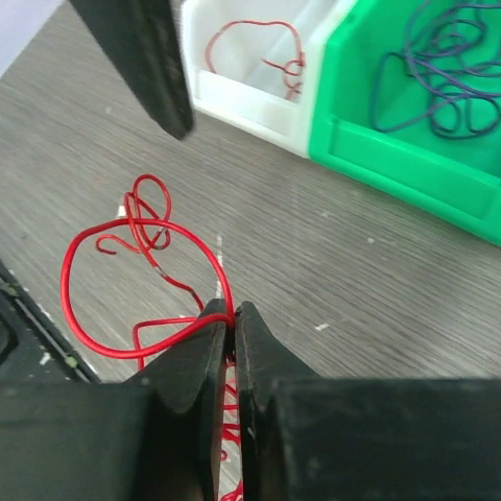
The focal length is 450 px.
Gripper pointing at the white bin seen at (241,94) with under 2cm of offset from its axis? Write 1 for yes and 0 for no. Answer: 0
